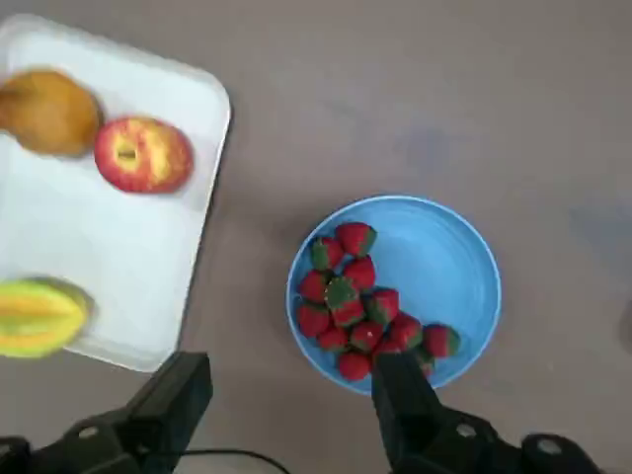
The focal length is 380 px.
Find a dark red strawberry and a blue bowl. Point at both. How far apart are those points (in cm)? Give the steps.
Dark red strawberry: pixel (356, 236), depth: about 34.2 cm
Blue bowl: pixel (429, 254), depth: about 36.7 cm
Offset in the image plane: about 7.4 cm
Depth offset = 36.7 - 34.2 = 2.5 cm
Total distance = sqrt(offset in the image plane^2 + depth offset^2) = sqrt(7.4^2 + 2.5^2) = 7.8 cm
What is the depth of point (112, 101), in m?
0.35
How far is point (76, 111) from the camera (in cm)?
32.0
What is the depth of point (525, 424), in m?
0.40
